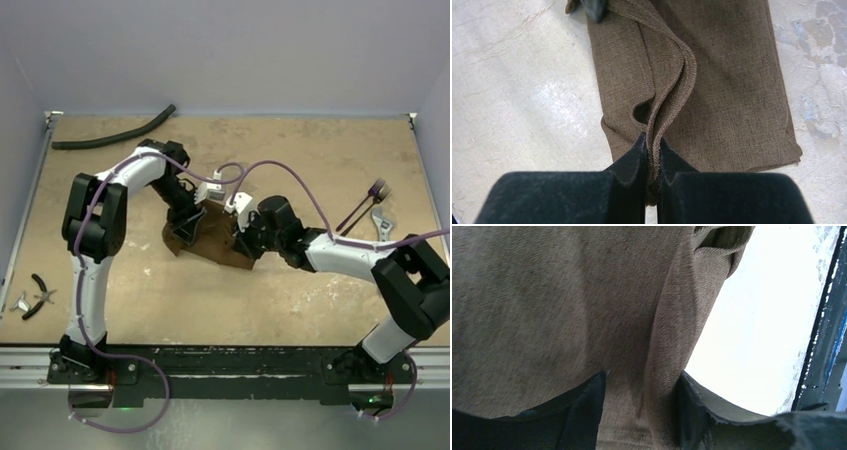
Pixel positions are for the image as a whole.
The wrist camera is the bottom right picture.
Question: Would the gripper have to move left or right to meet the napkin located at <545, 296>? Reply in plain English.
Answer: Aligning the TCP with the napkin located at <545, 296> requires a shift to the left.

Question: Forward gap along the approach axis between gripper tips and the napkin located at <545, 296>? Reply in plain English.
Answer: Depth-wise, along the approach, the napkin located at <545, 296> lies in front of the fingers by 0.012m.

